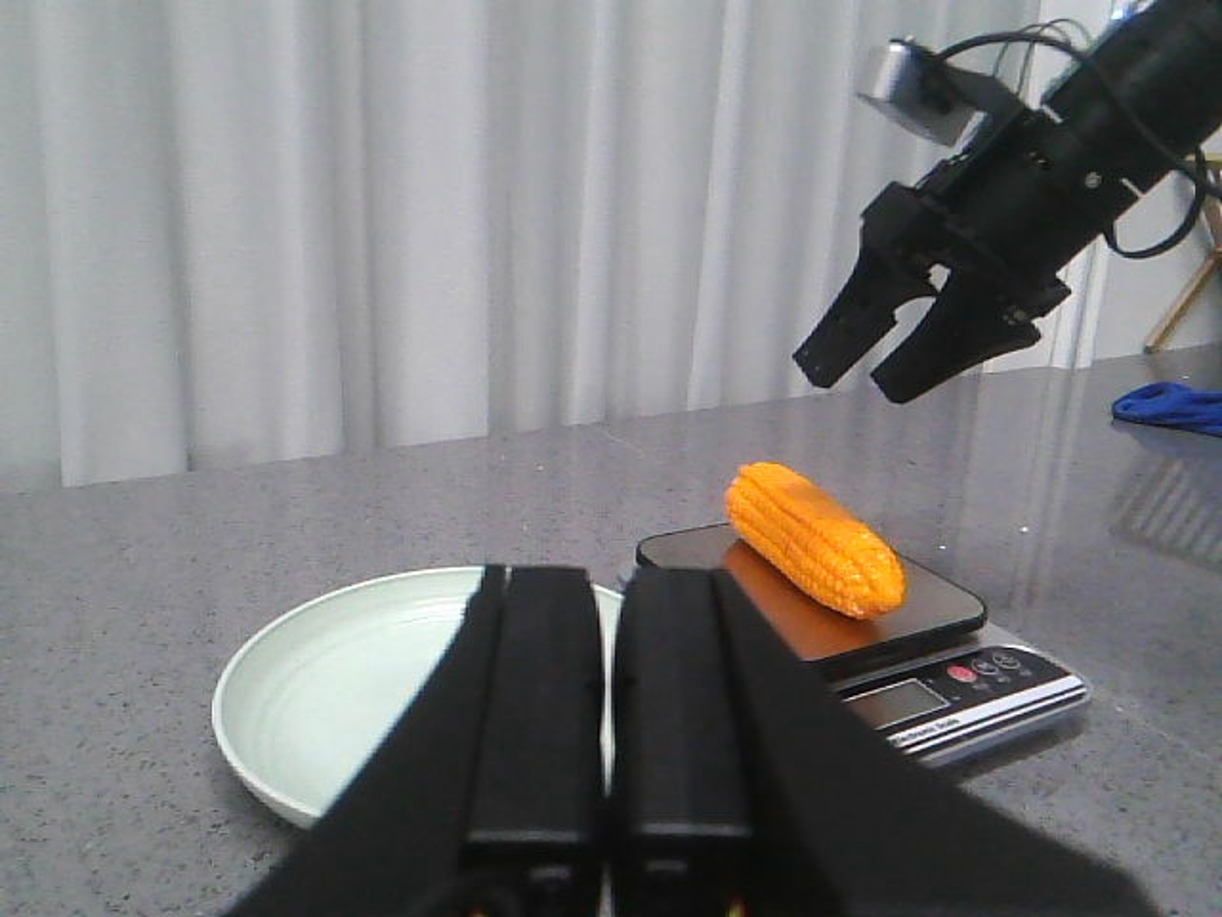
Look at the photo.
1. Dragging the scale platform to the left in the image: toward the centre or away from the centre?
toward the centre
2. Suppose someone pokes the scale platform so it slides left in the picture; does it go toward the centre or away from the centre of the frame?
toward the centre
